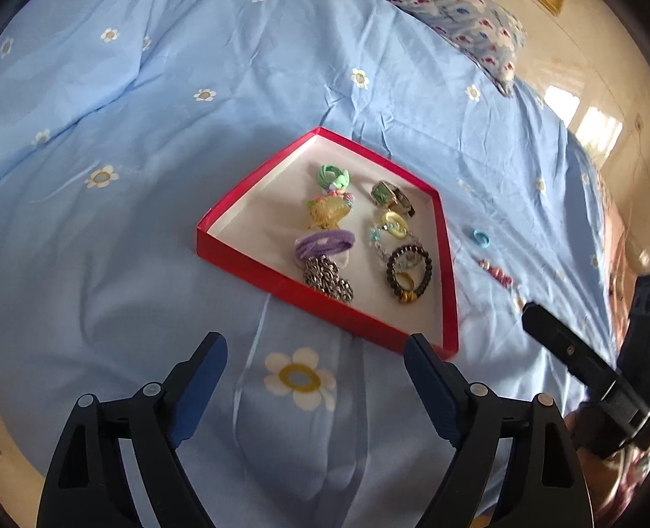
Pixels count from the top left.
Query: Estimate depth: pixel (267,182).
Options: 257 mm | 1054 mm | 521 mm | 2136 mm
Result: 257 mm
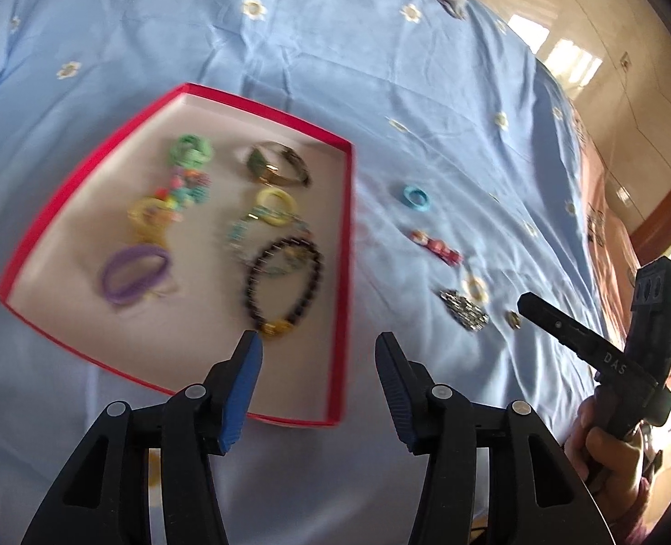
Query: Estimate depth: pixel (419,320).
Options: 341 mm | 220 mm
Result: 220 mm
